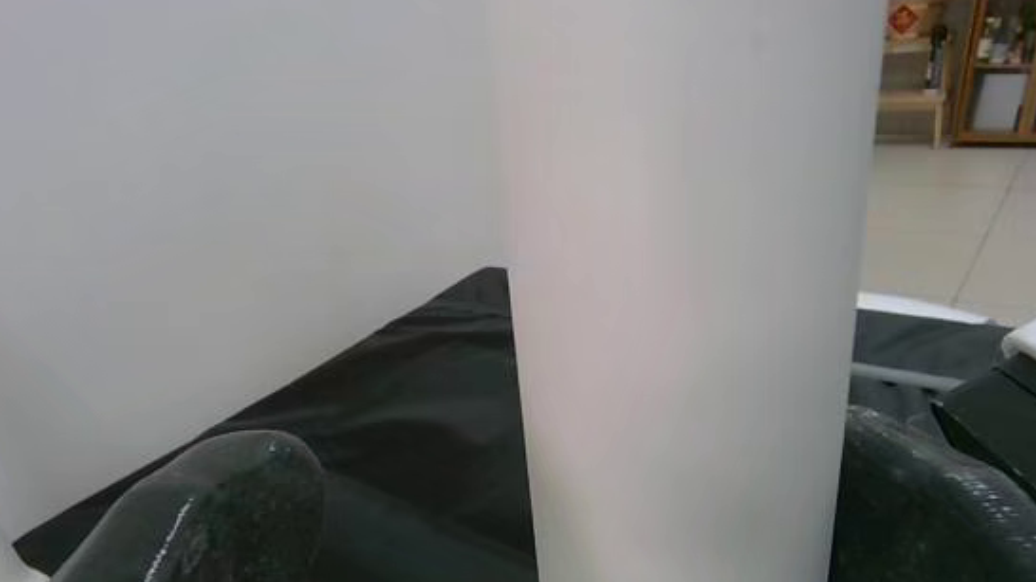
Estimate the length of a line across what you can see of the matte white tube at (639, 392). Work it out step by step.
True span ≈ 3.2 cm
Endpoints: (522, 392), (845, 392)
Span in the image = 845 − 522 = 323 px
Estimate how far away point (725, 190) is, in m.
0.062
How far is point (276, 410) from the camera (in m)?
0.621
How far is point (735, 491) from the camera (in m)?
0.073
